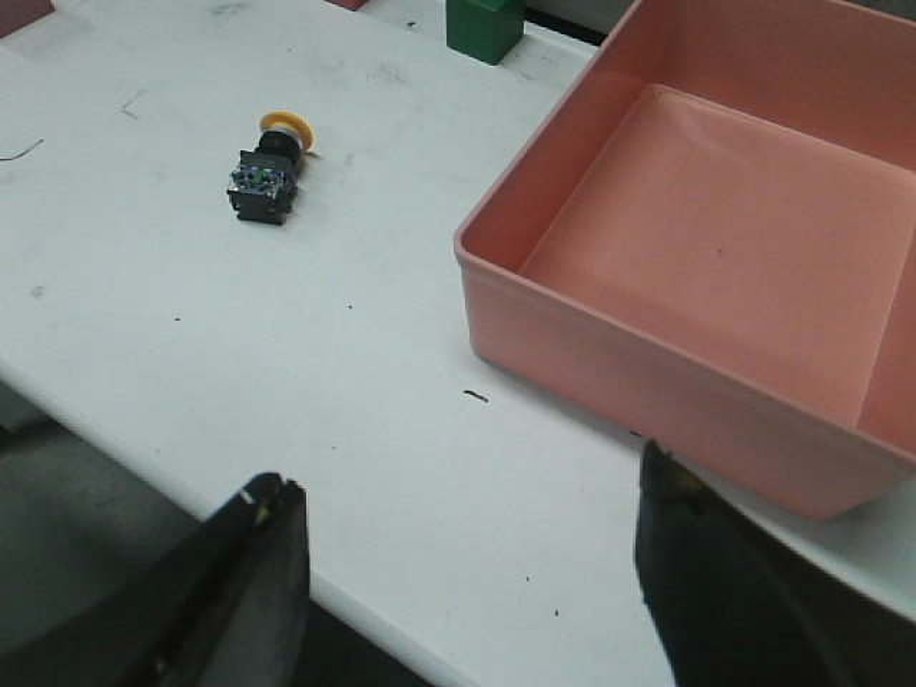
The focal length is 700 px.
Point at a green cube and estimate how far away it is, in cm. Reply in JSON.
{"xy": [484, 29], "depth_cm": 56.7}
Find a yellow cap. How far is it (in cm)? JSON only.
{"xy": [272, 120], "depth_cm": 50.1}
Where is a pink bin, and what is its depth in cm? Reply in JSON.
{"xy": [689, 258], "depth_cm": 47.0}
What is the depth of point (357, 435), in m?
0.401
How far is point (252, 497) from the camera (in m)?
0.100
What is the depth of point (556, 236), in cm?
47.9
